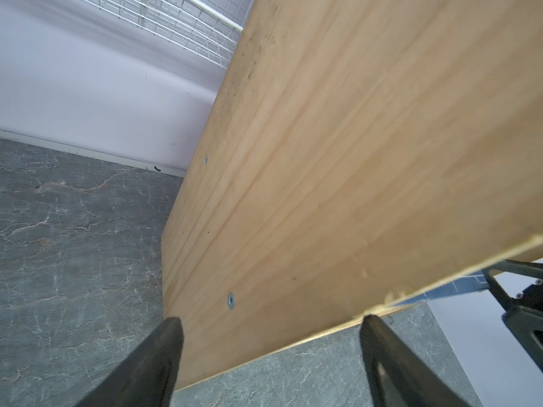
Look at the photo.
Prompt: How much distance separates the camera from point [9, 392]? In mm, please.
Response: 214 mm

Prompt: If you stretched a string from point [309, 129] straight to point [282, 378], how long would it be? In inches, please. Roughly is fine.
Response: 15 in

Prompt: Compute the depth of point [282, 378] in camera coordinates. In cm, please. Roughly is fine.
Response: 35 cm

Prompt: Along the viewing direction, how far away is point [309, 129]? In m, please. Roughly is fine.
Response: 0.11 m

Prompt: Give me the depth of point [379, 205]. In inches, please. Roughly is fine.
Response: 3 in

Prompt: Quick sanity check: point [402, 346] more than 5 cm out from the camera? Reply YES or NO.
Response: YES

